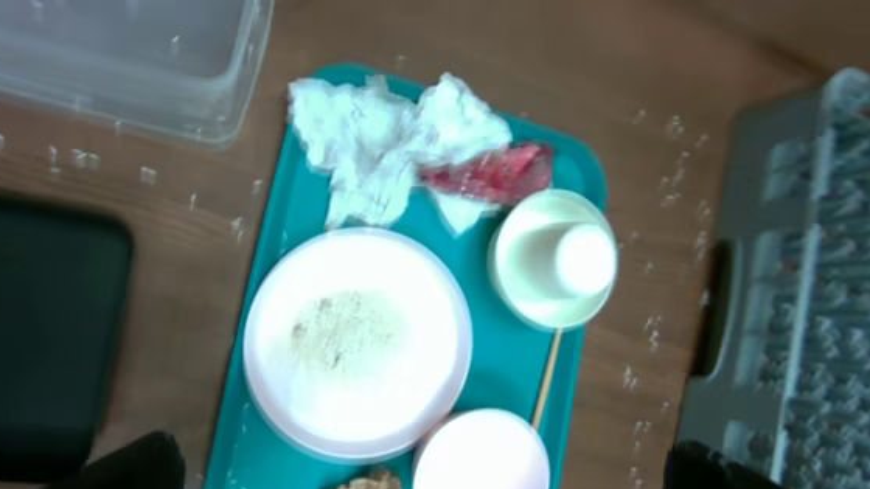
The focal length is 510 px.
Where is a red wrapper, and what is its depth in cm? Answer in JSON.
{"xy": [505, 176], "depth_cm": 45.3}
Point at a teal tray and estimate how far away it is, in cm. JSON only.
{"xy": [266, 480], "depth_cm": 40.4}
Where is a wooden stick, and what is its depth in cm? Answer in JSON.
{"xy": [539, 409], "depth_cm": 47.4}
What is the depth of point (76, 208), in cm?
37.5
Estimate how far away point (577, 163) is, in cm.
49.3
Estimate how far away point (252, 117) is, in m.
0.415
